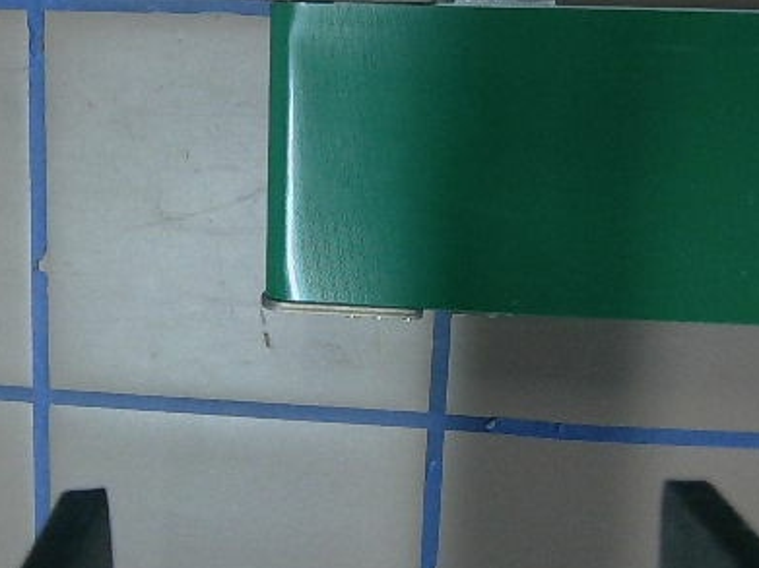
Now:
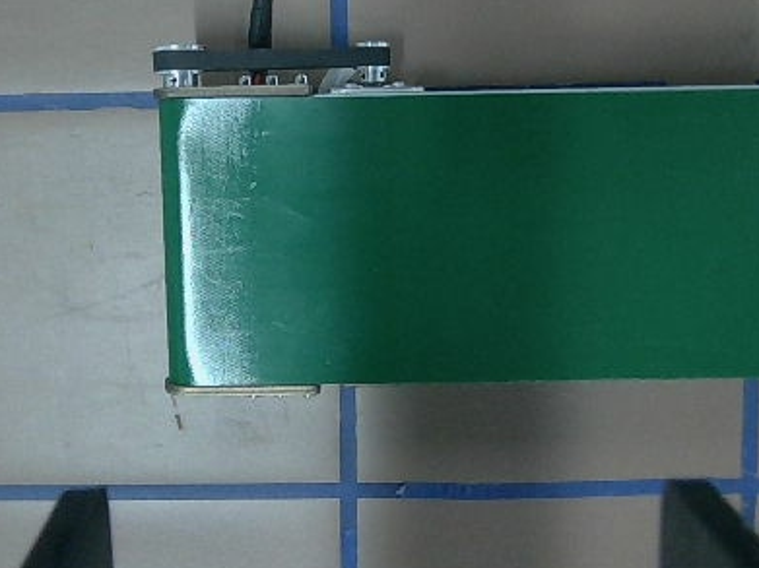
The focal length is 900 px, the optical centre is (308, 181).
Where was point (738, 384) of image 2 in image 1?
out of view
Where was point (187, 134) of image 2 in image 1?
[297, 40]
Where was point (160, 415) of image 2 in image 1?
[249, 332]
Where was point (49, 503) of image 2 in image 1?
[132, 412]
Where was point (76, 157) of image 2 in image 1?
[176, 63]
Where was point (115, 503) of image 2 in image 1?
[198, 417]
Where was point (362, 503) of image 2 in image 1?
[449, 435]
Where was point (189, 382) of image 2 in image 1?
[285, 297]
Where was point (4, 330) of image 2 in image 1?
[95, 236]
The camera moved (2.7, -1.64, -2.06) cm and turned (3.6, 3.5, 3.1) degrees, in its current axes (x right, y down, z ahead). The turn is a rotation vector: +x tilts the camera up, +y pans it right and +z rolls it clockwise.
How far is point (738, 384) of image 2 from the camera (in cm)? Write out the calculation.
Match in image 1: out of view, so can't triangulate
Estimated depth ≈ 53.3 cm
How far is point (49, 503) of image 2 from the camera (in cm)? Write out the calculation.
Match in image 1: (132, 412)
Lens distortion: small
With the camera's turn undone = (132, 412) rotated by (-3.6, -3.5, -3.1) degrees = (85, 488)
Shift in x = 85 - 49 = 36 px
Pixels from centre = 85 - 308 = -223 px
Depth = (focal length × move right - pixels from centre × move ahead) / shift = (900 × 2.7 - (-223) × (-2.06)) / 36 = (2430 - 459.38) / 36 = 1970.62 / 36 = 54.7 cm
